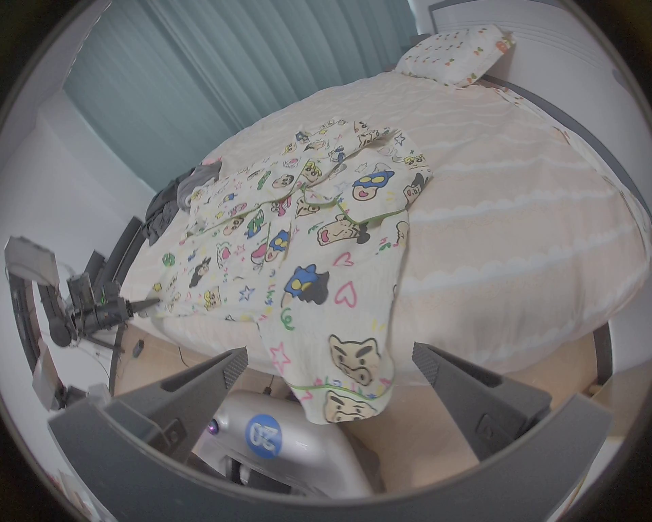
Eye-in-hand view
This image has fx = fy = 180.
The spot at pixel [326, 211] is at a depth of twenty-two centimetres.
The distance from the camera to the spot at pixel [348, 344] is thirteen centimetres.
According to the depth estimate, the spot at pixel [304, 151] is thirty-five centimetres from the camera.
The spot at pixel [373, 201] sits eighteen centimetres from the camera.
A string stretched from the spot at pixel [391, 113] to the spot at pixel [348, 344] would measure fifty centimetres.
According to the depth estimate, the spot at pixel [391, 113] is thirty-four centimetres from the camera.
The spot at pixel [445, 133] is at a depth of twenty-four centimetres.
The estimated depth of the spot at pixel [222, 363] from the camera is seven centimetres.
